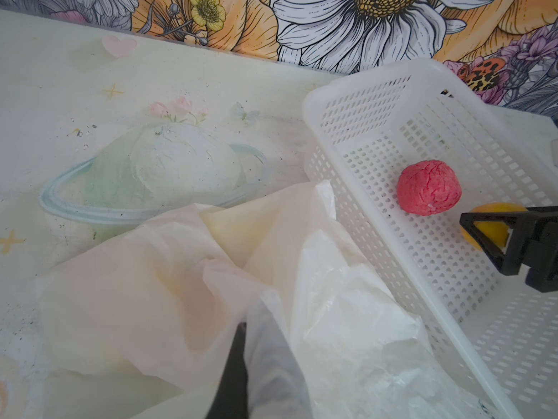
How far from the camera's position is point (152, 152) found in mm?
303

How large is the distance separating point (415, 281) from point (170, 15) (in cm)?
50.0

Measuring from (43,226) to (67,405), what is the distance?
0.542 ft

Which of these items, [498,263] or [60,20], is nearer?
[498,263]

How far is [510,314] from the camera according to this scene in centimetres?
33.5

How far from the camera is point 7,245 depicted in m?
0.218

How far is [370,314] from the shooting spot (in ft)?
0.637

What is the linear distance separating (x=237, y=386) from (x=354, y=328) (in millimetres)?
145

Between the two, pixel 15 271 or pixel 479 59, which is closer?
pixel 15 271

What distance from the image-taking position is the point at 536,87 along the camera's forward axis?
57.9 cm

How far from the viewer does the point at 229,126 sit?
1.164ft

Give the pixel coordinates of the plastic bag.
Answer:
(158, 301)

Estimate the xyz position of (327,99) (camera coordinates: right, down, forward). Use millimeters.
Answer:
(56, -123, 290)

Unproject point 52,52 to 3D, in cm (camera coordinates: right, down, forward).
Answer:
(-33.8, -21.9, 31.2)

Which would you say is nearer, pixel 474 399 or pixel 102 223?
pixel 474 399

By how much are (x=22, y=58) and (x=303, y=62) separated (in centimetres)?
45.8

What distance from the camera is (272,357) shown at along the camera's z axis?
7.1cm

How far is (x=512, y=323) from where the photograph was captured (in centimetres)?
32.4
